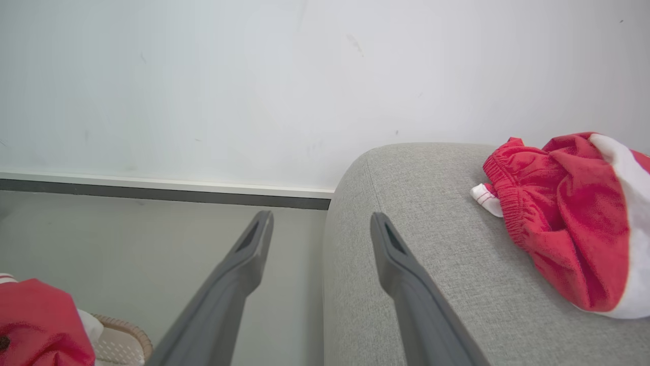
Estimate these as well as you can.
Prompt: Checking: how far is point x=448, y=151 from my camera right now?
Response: 31.8 cm

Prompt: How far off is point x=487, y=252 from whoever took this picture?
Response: 18.7 cm

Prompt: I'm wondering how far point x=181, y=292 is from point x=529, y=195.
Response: 58.2 cm

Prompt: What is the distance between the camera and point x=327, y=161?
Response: 63.8 cm

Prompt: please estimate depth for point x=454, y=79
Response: 51.4 cm

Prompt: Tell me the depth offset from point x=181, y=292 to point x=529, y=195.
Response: -31.5 cm

